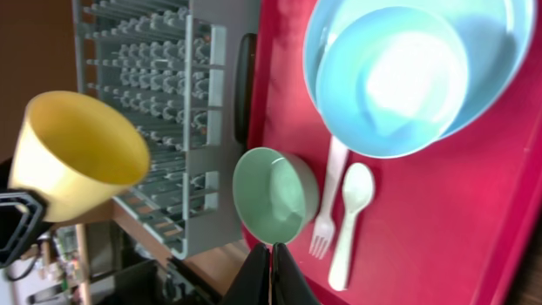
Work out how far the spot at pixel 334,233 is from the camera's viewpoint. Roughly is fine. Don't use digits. Thirty-three centimetres.
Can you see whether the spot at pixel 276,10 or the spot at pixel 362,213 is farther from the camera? The spot at pixel 276,10.
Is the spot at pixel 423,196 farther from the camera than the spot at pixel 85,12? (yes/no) No.
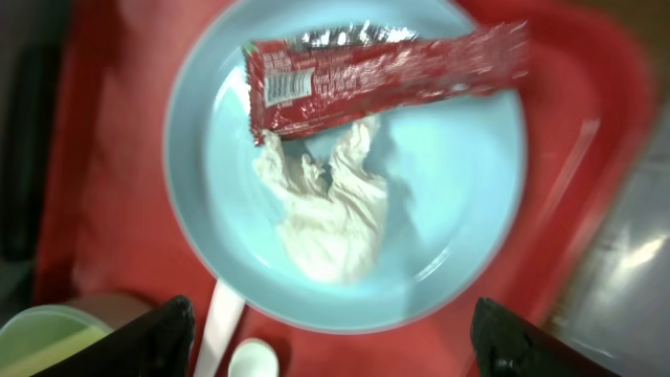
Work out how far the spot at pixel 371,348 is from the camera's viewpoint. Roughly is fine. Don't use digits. Twenty-one centimetres.
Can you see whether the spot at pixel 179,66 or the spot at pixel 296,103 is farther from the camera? The spot at pixel 179,66.
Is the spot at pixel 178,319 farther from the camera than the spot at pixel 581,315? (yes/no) No.
